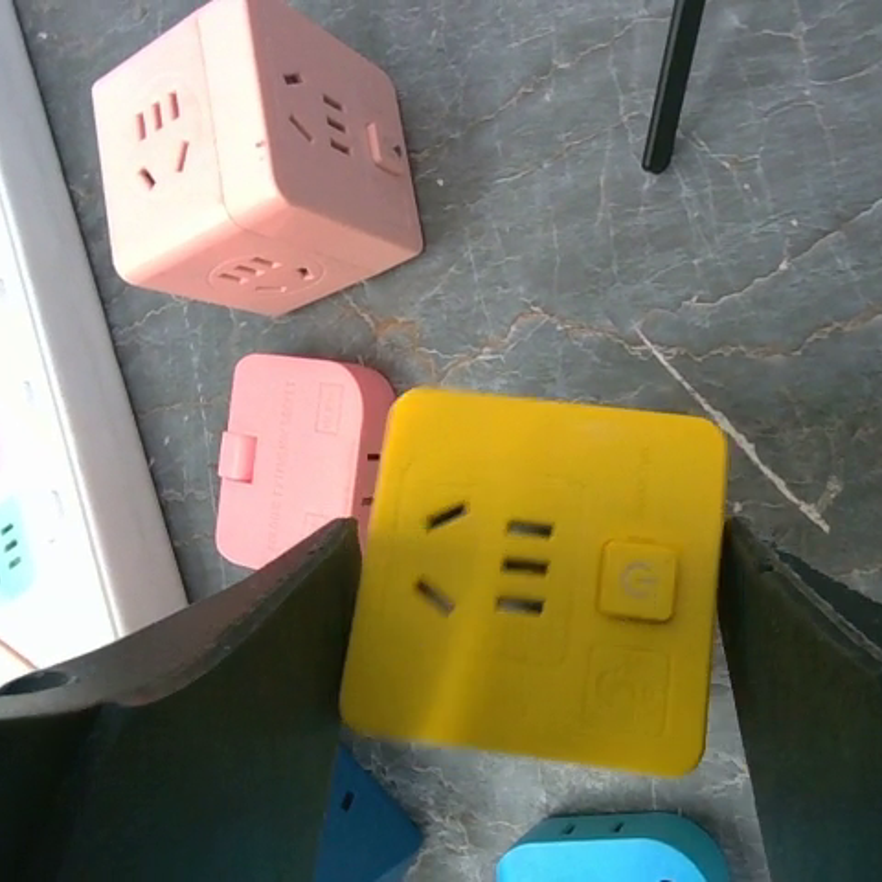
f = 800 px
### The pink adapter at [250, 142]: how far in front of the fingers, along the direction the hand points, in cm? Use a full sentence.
Ignoring sideways offset, the pink adapter at [250, 142] is ahead of the fingertips along the gripper's axis by 8.8 cm.

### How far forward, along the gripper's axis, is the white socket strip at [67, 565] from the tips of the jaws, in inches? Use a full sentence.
The remaining forward travel before the fingers are even with the white socket strip at [67, 565] is 2.0 in.

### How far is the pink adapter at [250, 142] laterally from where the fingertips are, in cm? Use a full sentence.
Measured left/right from the fingertips, the pink adapter at [250, 142] sits 6.7 cm left.

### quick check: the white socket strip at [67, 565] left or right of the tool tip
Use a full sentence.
Compared with the jaws, the white socket strip at [67, 565] is off to the left.

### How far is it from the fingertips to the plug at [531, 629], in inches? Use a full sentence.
The distance separating the plug at [531, 629] from the fingertips is 1.1 in.

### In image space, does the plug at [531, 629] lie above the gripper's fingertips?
No.

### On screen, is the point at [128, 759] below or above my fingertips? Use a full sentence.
The point at [128, 759] appears below the fingertips in the shot.

